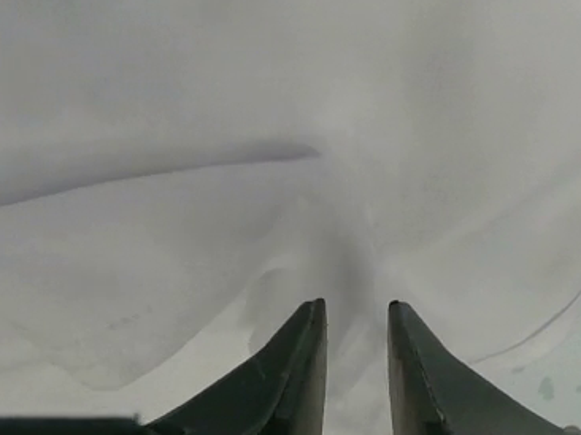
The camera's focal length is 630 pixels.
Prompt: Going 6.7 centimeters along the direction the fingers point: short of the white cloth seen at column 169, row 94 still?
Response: no

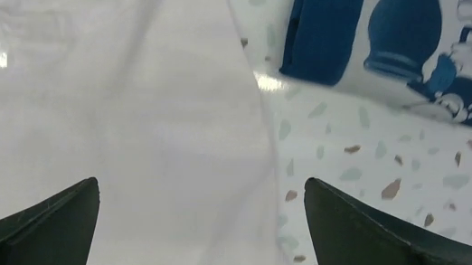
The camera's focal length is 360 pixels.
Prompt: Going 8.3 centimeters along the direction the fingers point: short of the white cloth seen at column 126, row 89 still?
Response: yes

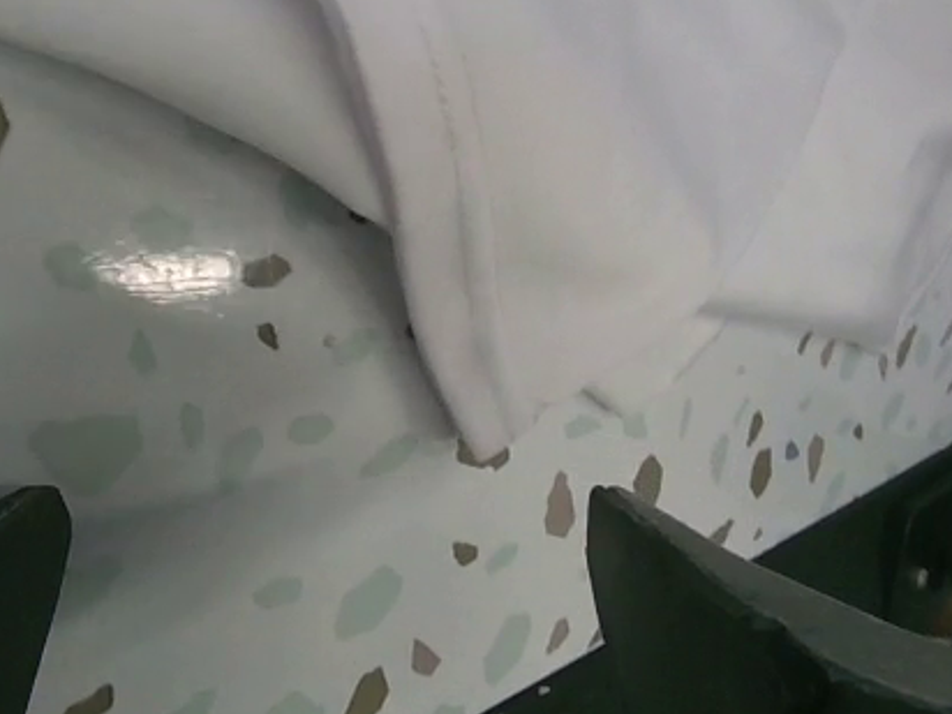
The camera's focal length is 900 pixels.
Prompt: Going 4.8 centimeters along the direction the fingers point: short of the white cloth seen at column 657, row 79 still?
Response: yes

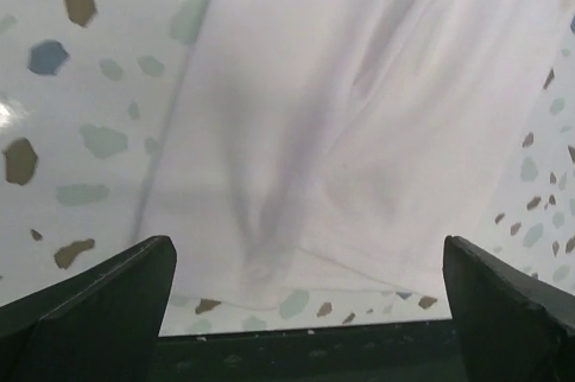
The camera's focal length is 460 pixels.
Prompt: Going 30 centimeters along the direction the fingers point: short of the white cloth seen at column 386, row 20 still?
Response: no

